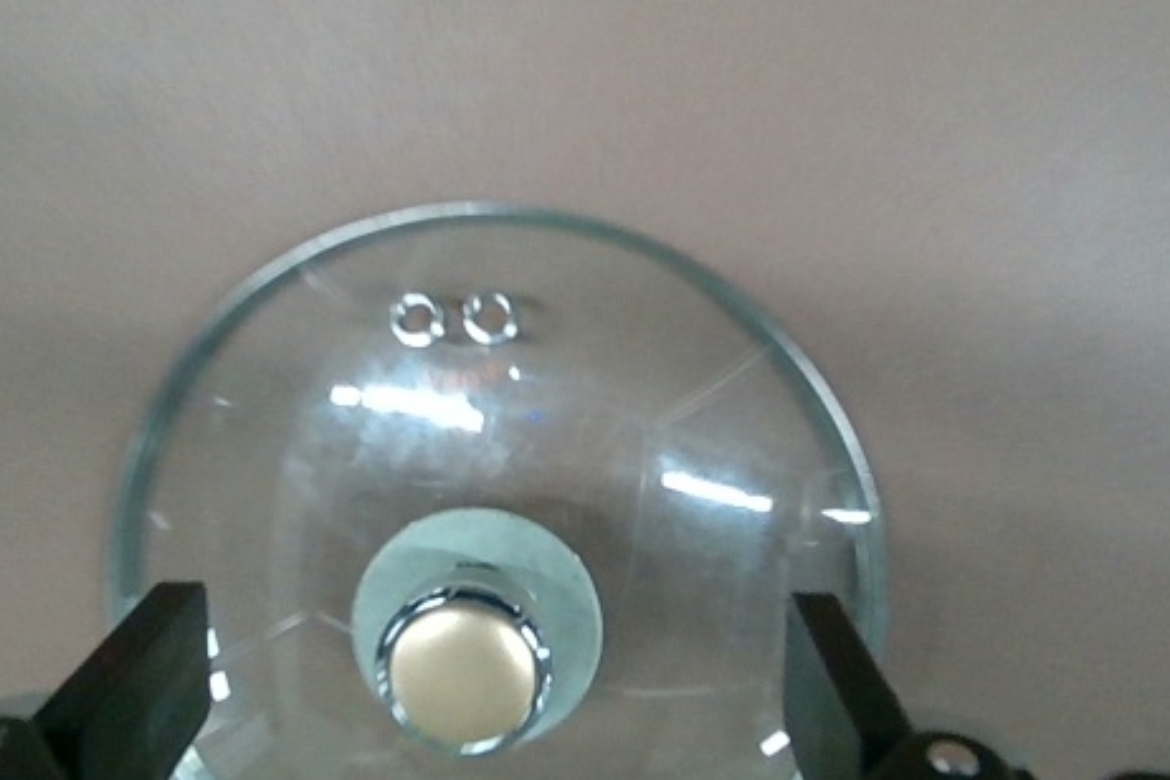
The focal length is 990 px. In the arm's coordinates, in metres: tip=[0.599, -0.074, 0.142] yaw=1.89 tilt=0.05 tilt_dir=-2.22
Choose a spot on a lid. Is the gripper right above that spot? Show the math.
Lid: pixel (497, 479)
Where the gripper would land: (541, 453)
Error right in the picture ≈ -0.014 m
Error up in the picture ≈ -0.008 m
Picture right, in the arm's axes = (cos(yaw), sin(yaw)) = (cos(1.89), sin(1.89)) = (-0.314, 0.949)
Picture up, in the arm's axes = (-sin(yaw), cos(yaw)) = (-0.949, -0.314)
Move = error right × picture right + error up × picture up = -0.014 × (-0.314, 0.949) + (-0.008) × (-0.949, -0.314) = (0.012, -0.011) m
Target = tip + move = (0.599, -0.074) + (0.012, -0.011) = (0.611, -0.085) m
Distance to move = √(0.012² + (-0.011)²) = 0.016 m
Lined up (within 0.02 m)? 0.016 < 0.02, so yes
